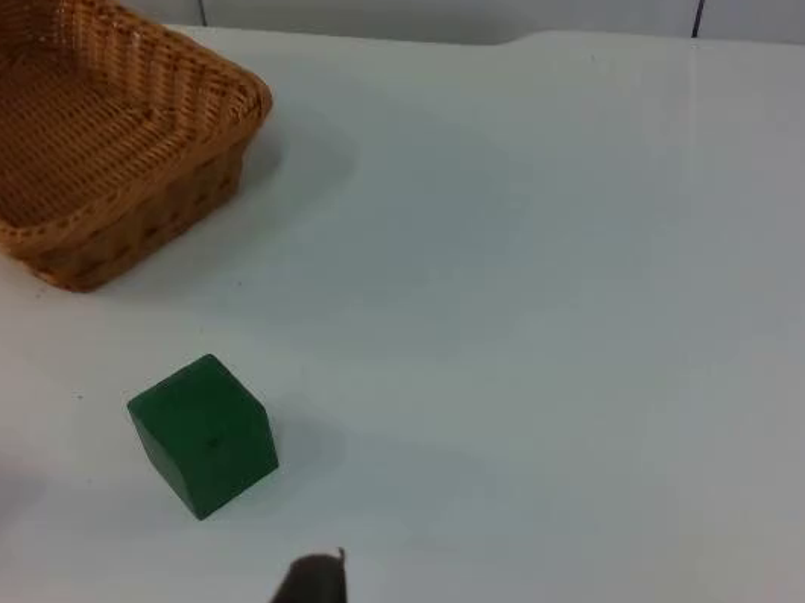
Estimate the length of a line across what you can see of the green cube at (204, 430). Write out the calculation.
Real size ≈ 6.7 cm
Opposite edges: (168, 377), (245, 490)
Size in pixels = sqrt((245 - 168)^2 + (490 - 377)^2) = 137 px
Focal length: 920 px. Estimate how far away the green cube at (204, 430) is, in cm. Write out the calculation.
Distance from the camera = focal length * real size / size in pixels = 920 * 6.7 / 137 = 45.0 cm
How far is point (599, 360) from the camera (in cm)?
50.8
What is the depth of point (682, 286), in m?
0.542
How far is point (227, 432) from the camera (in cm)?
42.6
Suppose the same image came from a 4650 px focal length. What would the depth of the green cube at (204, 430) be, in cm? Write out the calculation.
Distance from the camera = focal length * real size / size in pixels = 4650 * 6.7 / 137 = 227.4 cm
